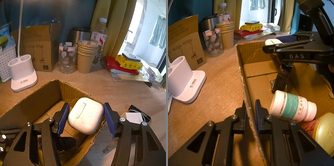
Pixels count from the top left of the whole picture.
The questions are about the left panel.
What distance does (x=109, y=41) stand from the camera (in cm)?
32.9

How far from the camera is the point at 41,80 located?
24.1 cm

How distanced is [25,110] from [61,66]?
19.0 centimetres

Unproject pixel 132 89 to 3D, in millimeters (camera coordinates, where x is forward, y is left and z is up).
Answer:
(275, -199, -24)

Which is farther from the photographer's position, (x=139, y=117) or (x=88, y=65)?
(x=88, y=65)

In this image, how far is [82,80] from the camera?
0.274 m

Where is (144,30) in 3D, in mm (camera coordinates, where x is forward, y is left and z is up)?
(1273, -1619, 1430)

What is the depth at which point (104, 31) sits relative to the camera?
0.882 ft

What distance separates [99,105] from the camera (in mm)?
108

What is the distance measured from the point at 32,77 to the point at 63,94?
138mm

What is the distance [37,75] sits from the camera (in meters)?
0.255

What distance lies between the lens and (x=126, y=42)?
5.506ft

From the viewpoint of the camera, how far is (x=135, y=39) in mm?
1539

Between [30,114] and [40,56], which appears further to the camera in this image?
[40,56]

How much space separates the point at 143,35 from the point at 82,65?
7.667ft

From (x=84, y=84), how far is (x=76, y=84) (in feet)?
0.085
